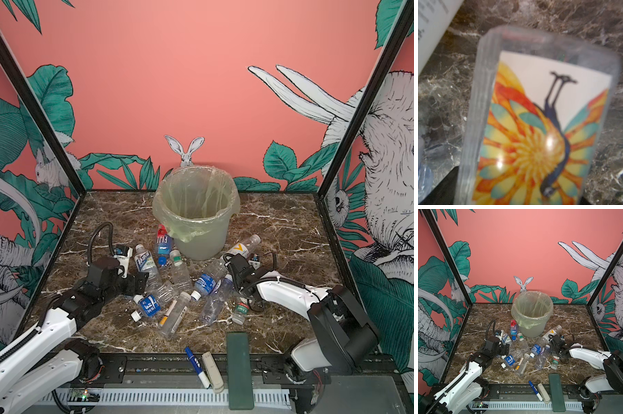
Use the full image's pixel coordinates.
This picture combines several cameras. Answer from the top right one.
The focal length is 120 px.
(1) what depth is the spot at <471, 87> at
Solution: The camera is 0.100 metres from the spot at <471, 87>.
(2) camera to the spot at <481, 33> distance pls
Solution: The camera is 0.099 metres from the spot at <481, 33>.
(3) Estimate depth: the spot at <451, 50>.
Solution: About 0.095 metres.
(4) the depth at the spot at <453, 97>?
Solution: Close to 0.097 metres.
(5) Depth estimate for the spot at <610, 88>, please.
Solution: That's 0.119 metres.
(6) the depth at the spot at <441, 158>?
Solution: Close to 0.098 metres.
